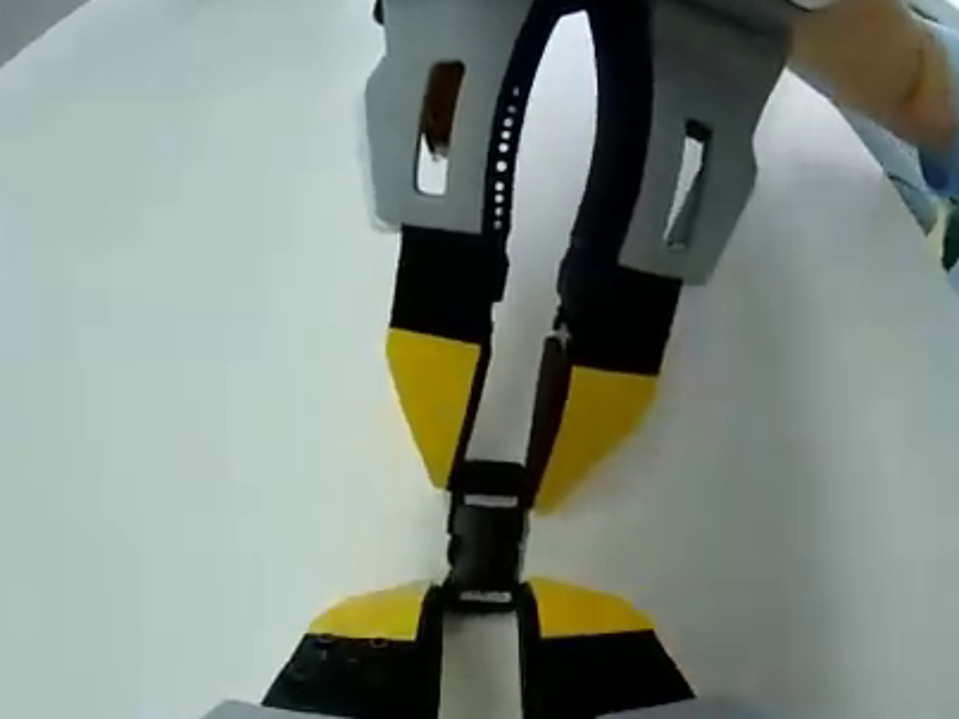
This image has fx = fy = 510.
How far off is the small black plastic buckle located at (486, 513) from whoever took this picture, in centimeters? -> I'd estimate 12.4 centimeters.
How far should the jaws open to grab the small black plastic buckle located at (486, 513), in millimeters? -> roughly 20 millimeters
